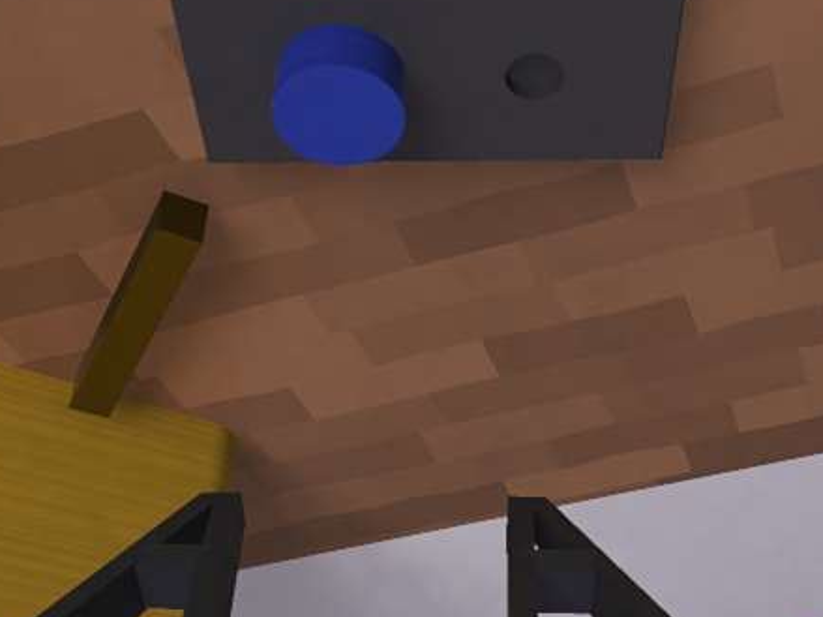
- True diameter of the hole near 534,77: 0.011 metres
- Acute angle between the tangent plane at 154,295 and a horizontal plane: 0°
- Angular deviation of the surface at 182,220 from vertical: 0°
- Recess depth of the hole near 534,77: 0.004 metres
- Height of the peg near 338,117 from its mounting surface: 0.011 metres
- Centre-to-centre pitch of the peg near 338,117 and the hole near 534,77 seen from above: 0.035 metres
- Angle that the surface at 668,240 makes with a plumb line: 90°
